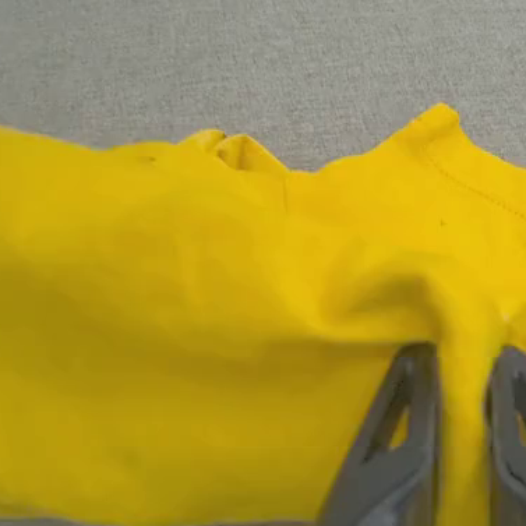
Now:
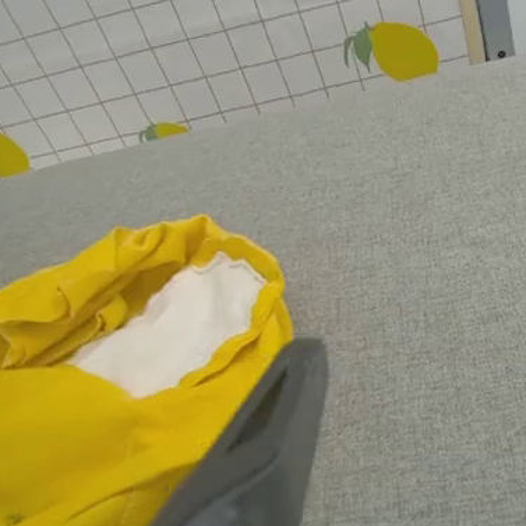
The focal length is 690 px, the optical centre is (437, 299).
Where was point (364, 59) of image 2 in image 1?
out of view
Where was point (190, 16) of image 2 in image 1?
out of view
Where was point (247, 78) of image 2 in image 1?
out of view
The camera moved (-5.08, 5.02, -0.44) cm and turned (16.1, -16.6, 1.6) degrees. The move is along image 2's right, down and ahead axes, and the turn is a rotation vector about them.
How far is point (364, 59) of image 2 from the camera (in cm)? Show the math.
In image 1: out of view, so can't triangulate
Depth: about 88.2 cm
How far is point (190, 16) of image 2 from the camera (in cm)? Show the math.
In image 1: out of view, so can't triangulate
Depth: about 83.7 cm
